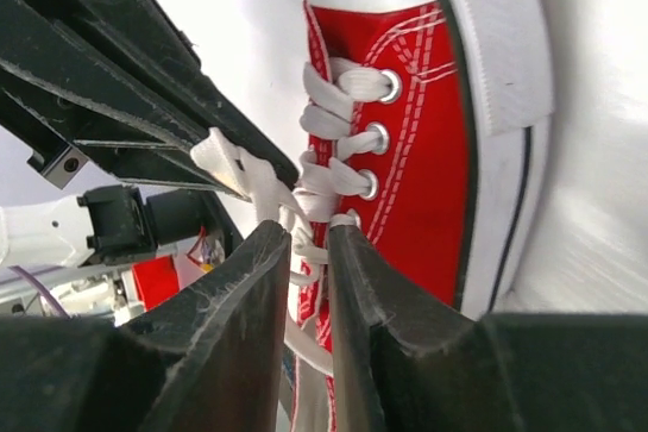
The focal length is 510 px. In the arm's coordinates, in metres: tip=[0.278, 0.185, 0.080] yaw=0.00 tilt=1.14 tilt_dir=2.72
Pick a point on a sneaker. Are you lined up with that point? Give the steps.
Sneaker: pixel (426, 76)
Where the gripper would land if lowered straight down: (386, 207)
Gap right in the image ≈ 0.001 m
Gap up in the image ≈ 0.042 m
Image right, in the arm's axes = (cos(yaw), sin(yaw)) = (cos(0.00), sin(0.00)) = (1.000, 0.000)
Image up, in the arm's axes = (-sin(yaw), cos(yaw)) = (0.000, 1.000)
Move = gap right · image right + gap up · image up = 0.001 · (1.000, 0.000) + 0.042 · (0.000, 1.000) = (0.001, 0.042) m
Target = tip + move = (0.278, 0.185) + (0.001, 0.042) = (0.279, 0.227) m
Length of the move = √(0.001² + 0.042²) = 0.042 m
Lined up (within 0.02 m)? 0.042 ≥ 0.02, so no
